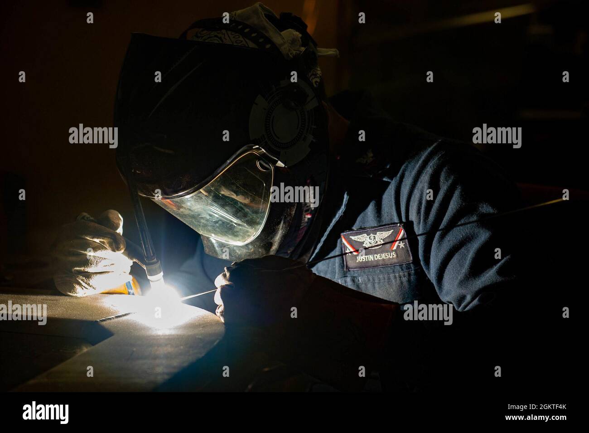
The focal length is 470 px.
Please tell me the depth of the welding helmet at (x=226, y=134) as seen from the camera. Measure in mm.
629
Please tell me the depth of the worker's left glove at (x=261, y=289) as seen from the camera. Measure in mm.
592
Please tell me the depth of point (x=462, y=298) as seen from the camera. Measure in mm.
623
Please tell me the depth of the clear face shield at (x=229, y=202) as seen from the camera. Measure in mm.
682
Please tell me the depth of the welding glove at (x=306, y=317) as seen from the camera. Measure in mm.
572
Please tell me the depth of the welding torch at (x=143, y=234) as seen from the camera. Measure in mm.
633
